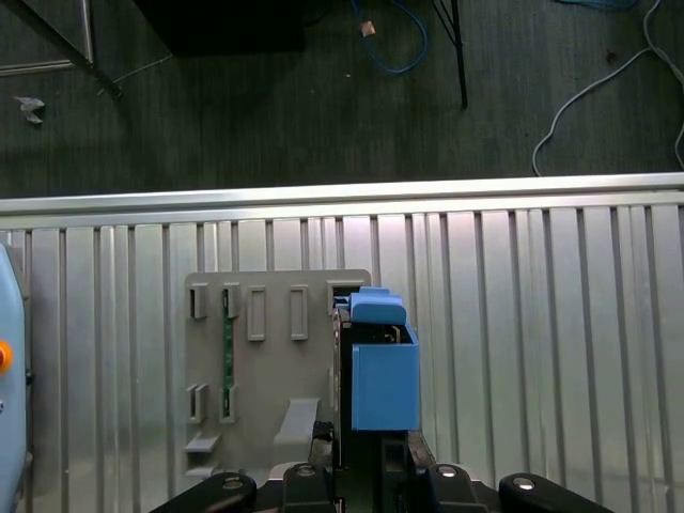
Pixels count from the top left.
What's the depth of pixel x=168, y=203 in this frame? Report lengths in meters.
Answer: around 0.479 meters
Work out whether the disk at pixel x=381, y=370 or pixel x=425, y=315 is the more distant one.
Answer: pixel x=425, y=315
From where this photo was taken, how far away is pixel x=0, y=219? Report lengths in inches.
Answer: around 18.9 inches
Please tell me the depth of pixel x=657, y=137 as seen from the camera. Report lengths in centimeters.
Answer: around 133.6 centimeters
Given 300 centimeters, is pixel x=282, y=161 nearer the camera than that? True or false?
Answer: true
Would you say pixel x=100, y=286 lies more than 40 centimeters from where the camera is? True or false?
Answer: true
